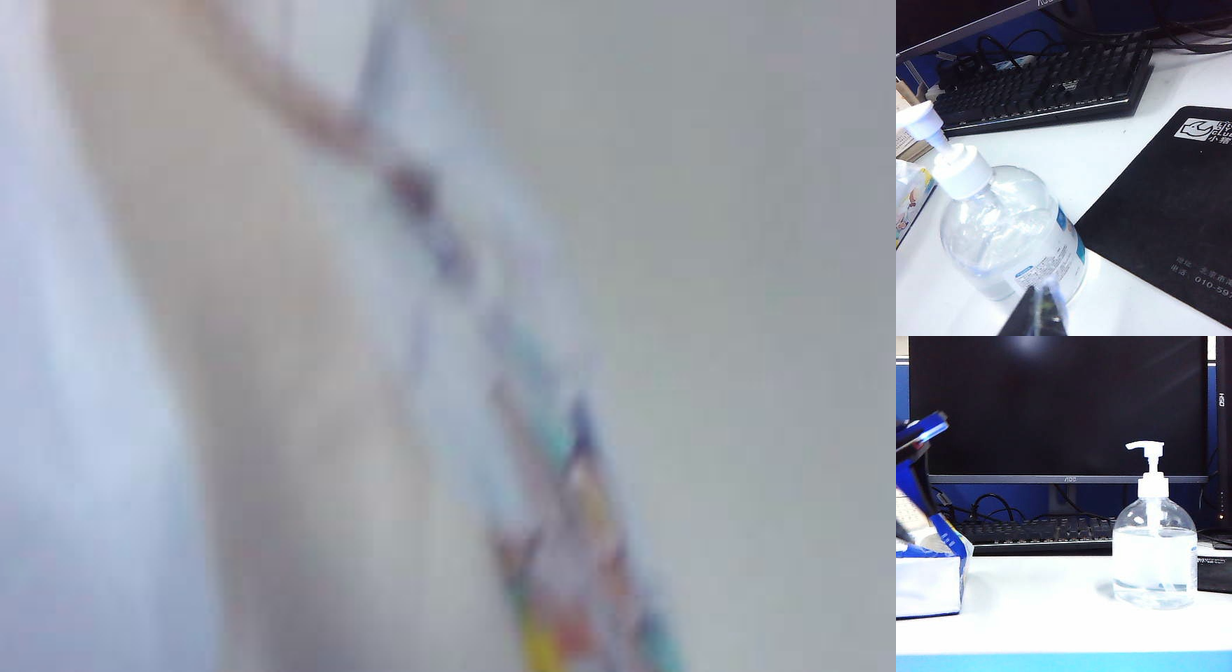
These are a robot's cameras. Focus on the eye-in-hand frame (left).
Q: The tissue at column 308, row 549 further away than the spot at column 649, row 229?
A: No
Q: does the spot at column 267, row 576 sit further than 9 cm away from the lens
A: Yes
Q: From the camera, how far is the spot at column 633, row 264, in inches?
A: 7.7 in
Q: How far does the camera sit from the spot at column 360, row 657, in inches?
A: 6.6 in
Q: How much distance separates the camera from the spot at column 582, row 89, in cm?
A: 19.5 cm
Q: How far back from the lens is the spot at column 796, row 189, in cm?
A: 21.2 cm
